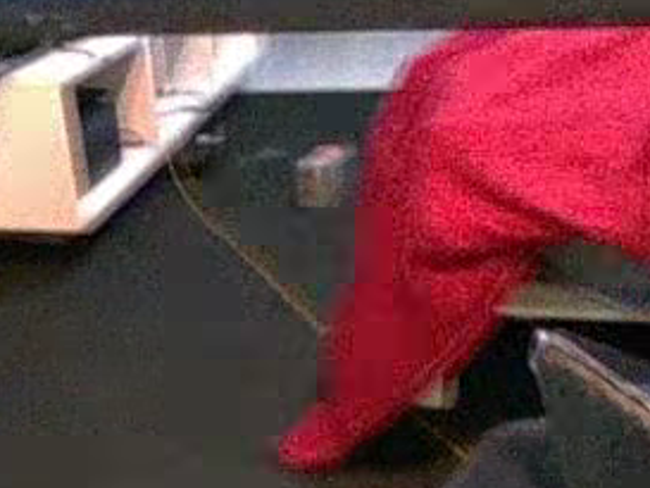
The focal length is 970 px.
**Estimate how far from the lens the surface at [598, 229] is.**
Approx. 4.0 feet

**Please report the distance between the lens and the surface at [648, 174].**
Approx. 4.0 feet

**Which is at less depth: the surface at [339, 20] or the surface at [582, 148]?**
The surface at [339, 20]

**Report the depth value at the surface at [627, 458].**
Approx. 0.3 feet

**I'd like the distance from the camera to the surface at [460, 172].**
Approx. 4.2 feet

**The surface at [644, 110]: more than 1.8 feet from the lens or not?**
Yes

